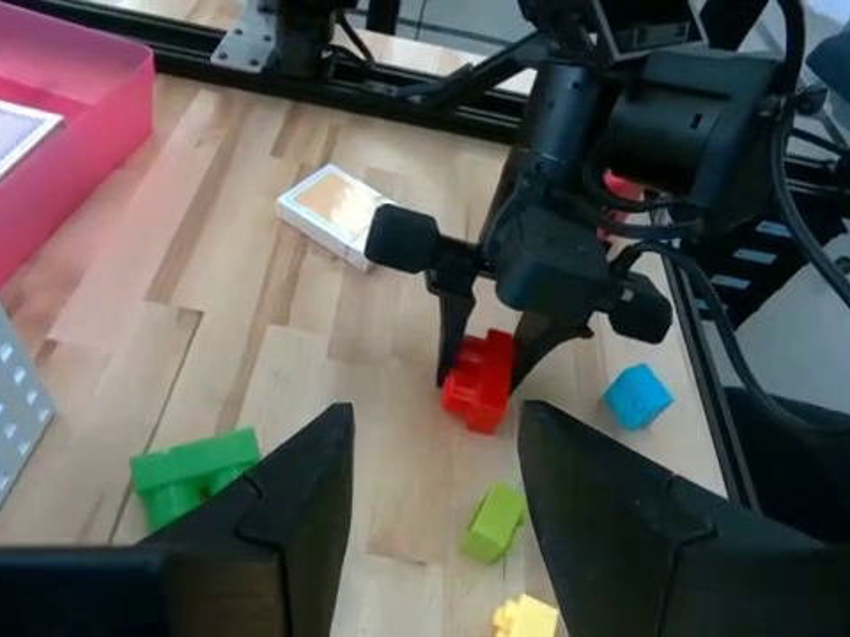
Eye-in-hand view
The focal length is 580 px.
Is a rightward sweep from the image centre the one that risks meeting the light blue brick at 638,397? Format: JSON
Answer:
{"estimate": "yes"}
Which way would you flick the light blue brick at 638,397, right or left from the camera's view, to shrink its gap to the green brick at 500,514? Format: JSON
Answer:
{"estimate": "left"}
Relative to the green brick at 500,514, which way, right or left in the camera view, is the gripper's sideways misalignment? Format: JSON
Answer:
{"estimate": "left"}
